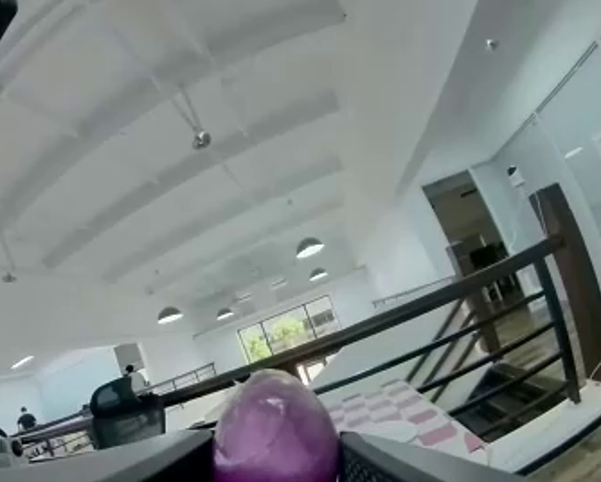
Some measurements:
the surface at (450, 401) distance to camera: 88.7 inches
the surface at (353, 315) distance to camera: 267.0 inches
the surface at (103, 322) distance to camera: 200.0 inches
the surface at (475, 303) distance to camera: 97.5 inches
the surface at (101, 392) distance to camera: 42.3 inches
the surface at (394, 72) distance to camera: 87.7 inches
